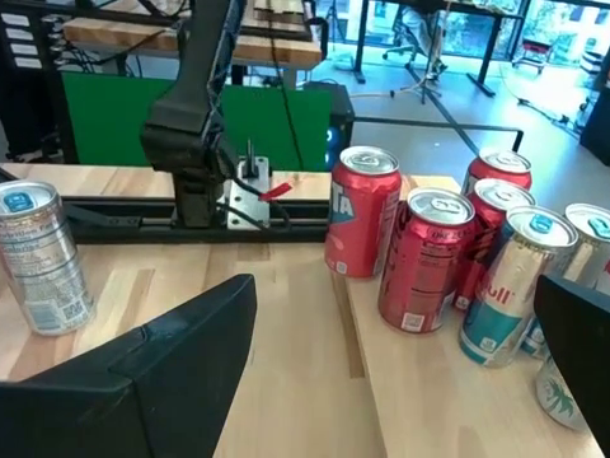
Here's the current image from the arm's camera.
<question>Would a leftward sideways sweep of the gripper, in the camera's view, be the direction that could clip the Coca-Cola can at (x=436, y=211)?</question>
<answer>no</answer>
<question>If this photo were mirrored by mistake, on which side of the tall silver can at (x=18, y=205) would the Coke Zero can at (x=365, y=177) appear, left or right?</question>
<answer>left</answer>
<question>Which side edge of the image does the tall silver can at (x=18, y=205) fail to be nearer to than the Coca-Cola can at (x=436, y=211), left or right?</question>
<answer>right</answer>
